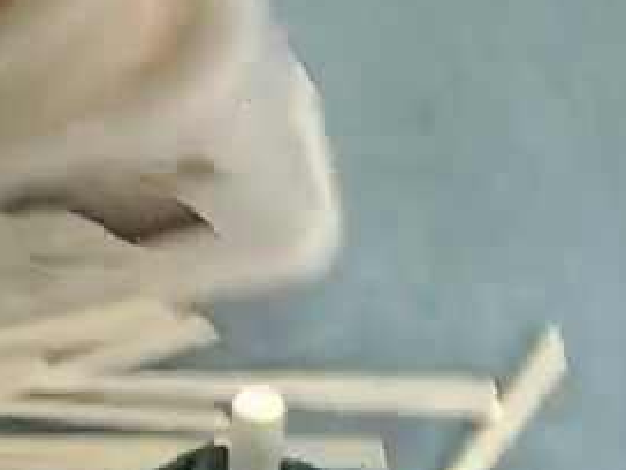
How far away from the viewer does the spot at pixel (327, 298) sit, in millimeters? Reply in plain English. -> The distance between the lens and the spot at pixel (327, 298) is 314 millimeters.
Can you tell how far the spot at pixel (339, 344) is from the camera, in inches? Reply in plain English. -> The spot at pixel (339, 344) appears at a camera distance of 12.2 inches.
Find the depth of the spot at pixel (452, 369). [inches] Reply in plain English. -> The spot at pixel (452, 369) lies at roughly 12.0 inches from the camera.
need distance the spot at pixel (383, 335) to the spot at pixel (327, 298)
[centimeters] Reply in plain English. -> The straight-line distance between the spot at pixel (383, 335) and the spot at pixel (327, 298) is 2.0 centimeters.
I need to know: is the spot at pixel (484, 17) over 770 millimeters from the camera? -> No.
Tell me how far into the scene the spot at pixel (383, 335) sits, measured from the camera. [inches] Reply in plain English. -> The camera is separated from the spot at pixel (383, 335) by 12.2 inches.
